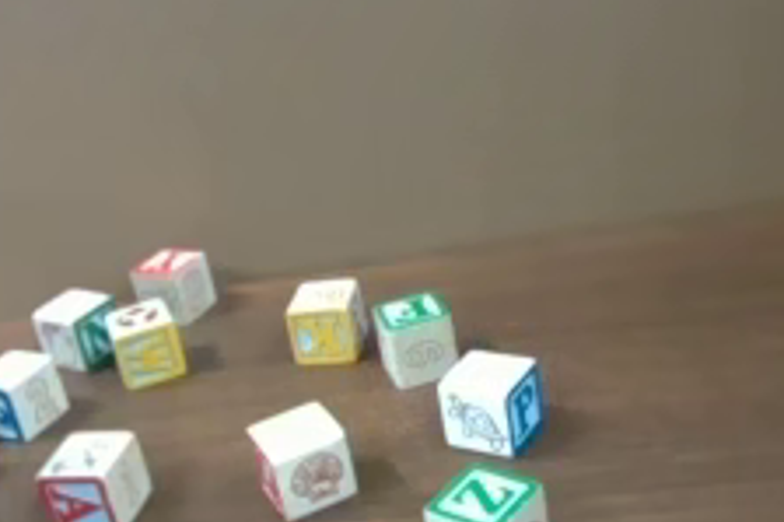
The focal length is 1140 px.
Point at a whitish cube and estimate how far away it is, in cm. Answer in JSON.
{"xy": [96, 485], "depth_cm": 43.1}
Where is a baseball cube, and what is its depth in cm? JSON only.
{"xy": [488, 520], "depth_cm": 36.8}
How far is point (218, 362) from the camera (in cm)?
55.7
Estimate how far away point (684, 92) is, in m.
0.603
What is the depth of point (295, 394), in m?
0.521
